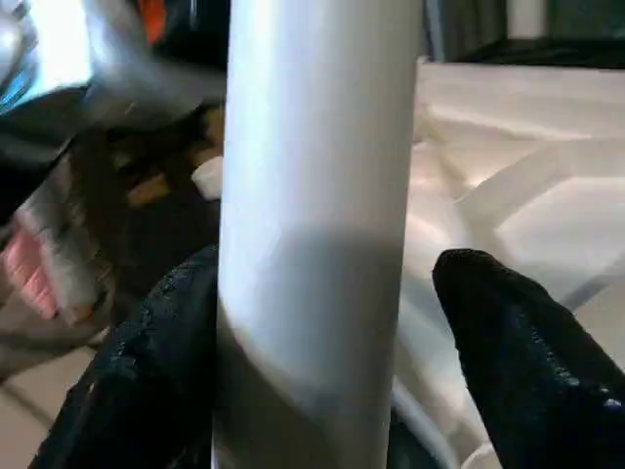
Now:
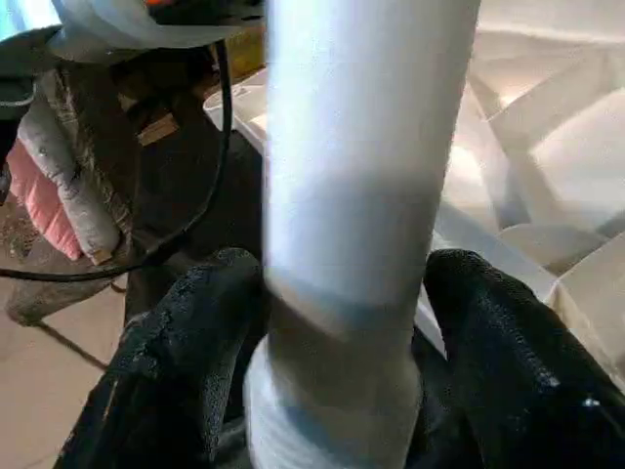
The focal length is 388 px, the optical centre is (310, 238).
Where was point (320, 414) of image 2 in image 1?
out of view
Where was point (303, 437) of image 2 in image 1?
out of view
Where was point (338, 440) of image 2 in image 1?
out of view
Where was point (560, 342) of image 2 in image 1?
on the gripper
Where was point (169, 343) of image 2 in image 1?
on the gripper
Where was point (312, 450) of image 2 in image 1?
out of view
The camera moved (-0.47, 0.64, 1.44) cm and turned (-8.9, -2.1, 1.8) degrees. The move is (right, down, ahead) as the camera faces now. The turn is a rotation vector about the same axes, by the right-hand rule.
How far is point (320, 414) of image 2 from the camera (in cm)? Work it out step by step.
In image 1: out of view, so can't triangulate
Depth ≈ 9.7 cm
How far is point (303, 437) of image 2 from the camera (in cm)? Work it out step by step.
In image 1: out of view, so can't triangulate
Depth ≈ 10.0 cm
